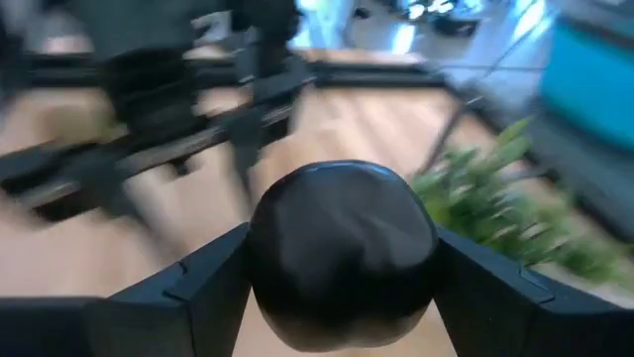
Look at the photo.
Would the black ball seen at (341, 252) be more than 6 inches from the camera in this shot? No.
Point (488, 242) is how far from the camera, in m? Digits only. 0.207
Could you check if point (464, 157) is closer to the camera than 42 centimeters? Yes.
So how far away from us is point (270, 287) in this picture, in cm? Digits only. 8.3
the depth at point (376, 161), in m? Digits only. 0.455
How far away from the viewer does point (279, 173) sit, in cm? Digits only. 40.5
